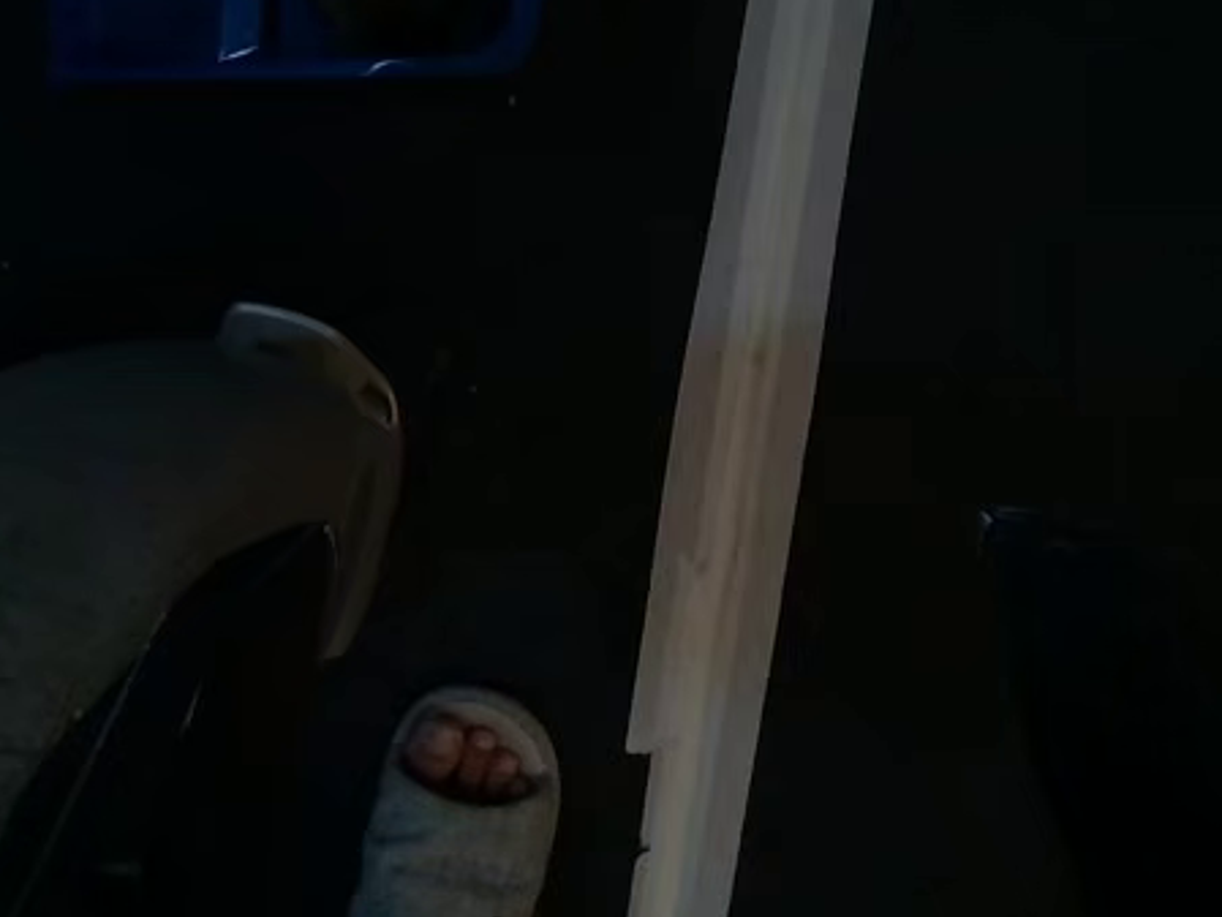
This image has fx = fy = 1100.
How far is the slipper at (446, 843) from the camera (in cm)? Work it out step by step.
Actual size ≈ 9.7 cm
Endpoints: (371, 823), (545, 870)
Apparent size = sqrt((545 - 371)^2 + (870 - 823)^2) = 180 px
Distance = focal length * actual size / apparent size = 1100 * 9.7 / 180 = 59.3 cm
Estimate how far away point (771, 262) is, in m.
0.574
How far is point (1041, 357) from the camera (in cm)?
59.4
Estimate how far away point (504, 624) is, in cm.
58.3
